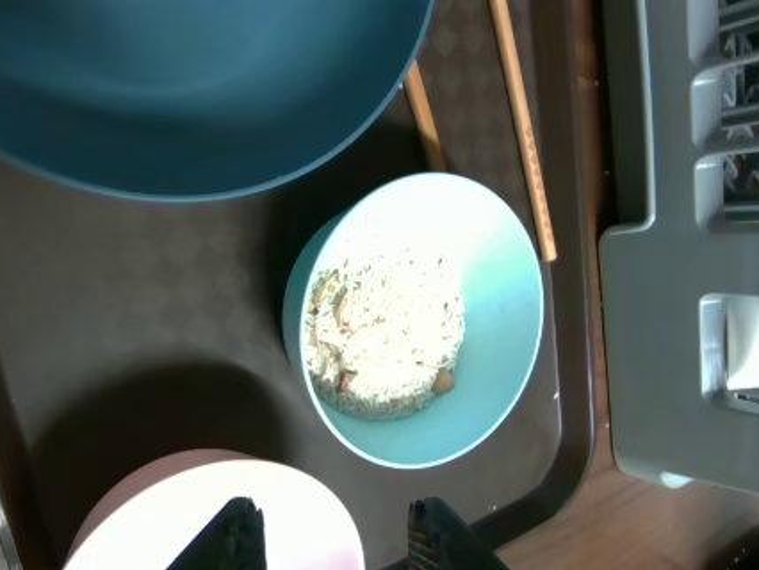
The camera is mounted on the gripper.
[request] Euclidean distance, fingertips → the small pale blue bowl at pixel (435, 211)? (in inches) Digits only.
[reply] 7.2
